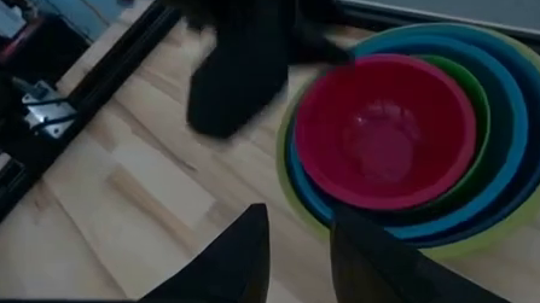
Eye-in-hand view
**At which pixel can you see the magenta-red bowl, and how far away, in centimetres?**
[385, 129], 31.4 centimeters

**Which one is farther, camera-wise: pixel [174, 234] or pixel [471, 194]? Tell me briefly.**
The farther one is pixel [174, 234].

